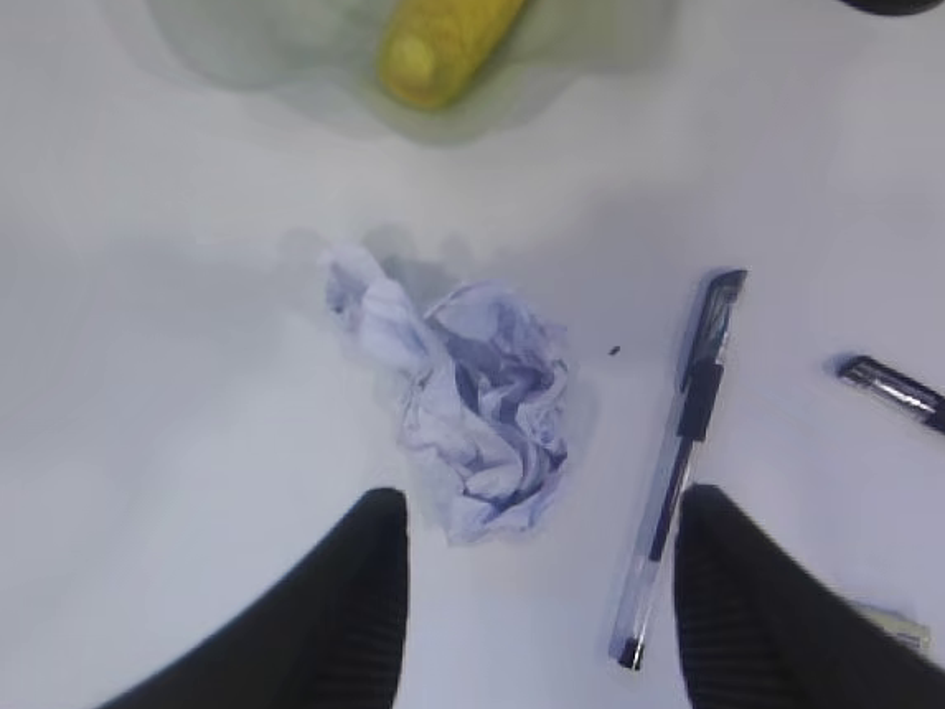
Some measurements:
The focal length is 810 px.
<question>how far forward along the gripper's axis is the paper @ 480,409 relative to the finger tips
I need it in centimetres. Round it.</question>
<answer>Counting only the direction the gripper points, the paper @ 480,409 is ahead of the jaw tips by 12 cm.</answer>
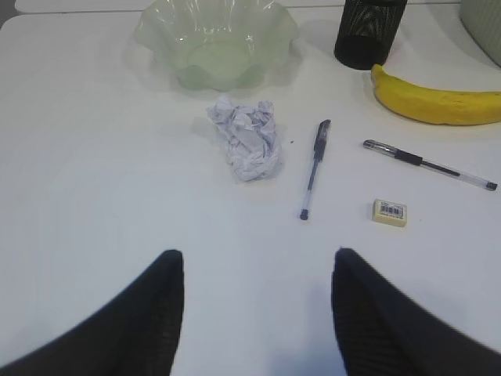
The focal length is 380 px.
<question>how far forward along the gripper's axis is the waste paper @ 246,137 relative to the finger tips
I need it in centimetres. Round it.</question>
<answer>Counting only the direction the gripper points, the waste paper @ 246,137 is ahead of the jaw tips by 31 cm.</answer>
